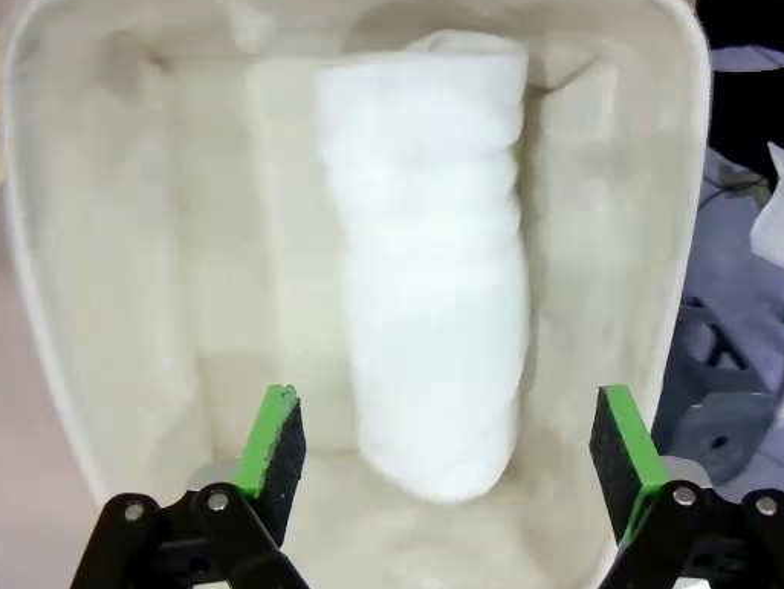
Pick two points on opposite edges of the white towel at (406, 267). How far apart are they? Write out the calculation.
Physical span: about 7.3 cm
Endpoints: (342, 268), (524, 267)
Span in the image = sqrt((524 - 342)^2 + (268 - 267)^2) = 182 px
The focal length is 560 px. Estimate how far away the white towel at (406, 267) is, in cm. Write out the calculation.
Depth = focal length * physical span / span in the image = 560 * 7.3 / 182 = 22.5 cm
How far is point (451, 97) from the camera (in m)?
0.177
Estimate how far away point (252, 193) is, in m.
0.258
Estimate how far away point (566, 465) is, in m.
0.280
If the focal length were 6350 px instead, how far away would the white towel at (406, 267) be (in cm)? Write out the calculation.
Depth = focal length * physical span / span in the image = 6350 * 7.3 / 182 = 254.7 cm
